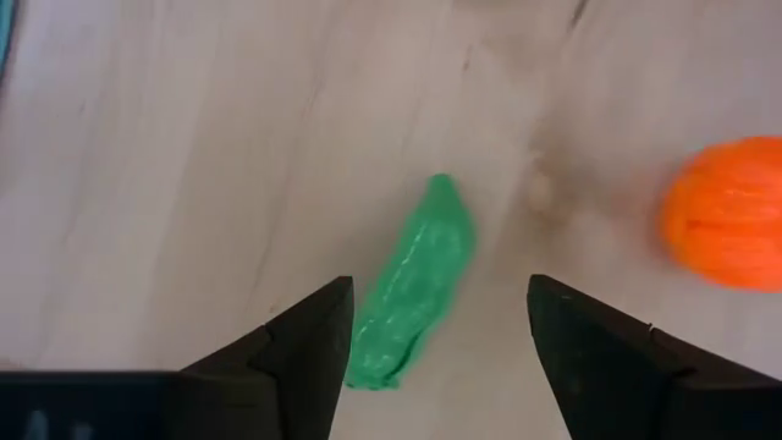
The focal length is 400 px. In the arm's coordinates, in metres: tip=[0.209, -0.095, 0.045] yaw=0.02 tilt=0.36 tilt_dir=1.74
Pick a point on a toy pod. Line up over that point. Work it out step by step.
Toy pod: pixel (413, 284)
Spot straight below the gripper: (428, 277)
Error right in the picture ≈ -0.005 m
Error up in the picture ≈ -0.002 m
Picture right, in the arm's axes = (cos(yaw), sin(yaw)) = (cos(0.02), sin(0.02)) = (1.000, 0.020)
Picture up, in the arm's axes = (-sin(yaw), cos(yaw)) = (-0.020, 1.000)
Move = error right × picture right + error up × picture up = -0.005 × (1.000, 0.020) + (-0.002) × (-0.020, 1.000) = (-0.005, -0.002) m
New position = tip + move = (0.209, -0.095) + (-0.005, -0.002) = (0.204, -0.097) m
Distance to move = √((-0.005)² + (-0.002)²) = 0.005 m
Lined up to begin with (within 0.02 m)? 0.005 < 0.02, so yes
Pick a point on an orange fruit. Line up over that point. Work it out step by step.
Orange fruit: pixel (730, 213)
Spot straight below the gripper: (428, 277)
Error right in the picture ≈ 0.098 m
Error up in the picture ≈ 0.023 m
Picture right, in the arm's axes = (cos(yaw), sin(yaw)) = (cos(0.02), sin(0.02)) = (1.000, 0.020)
Picture up, in the arm's axes = (-sin(yaw), cos(yaw)) = (-0.020, 1.000)
Move = error right × picture right + error up × picture up = 0.098 × (1.000, 0.020) + 0.023 × (-0.020, 1.000) = (0.098, 0.025) m
New position = tip + move = (0.209, -0.095) + (0.098, 0.025) = (0.307, -0.070) m
Distance to move = √(0.098² + 0.025²) = 0.101 m
Lined up to begin with (within 0.02 m)? 0.101 ≥ 0.02, so no
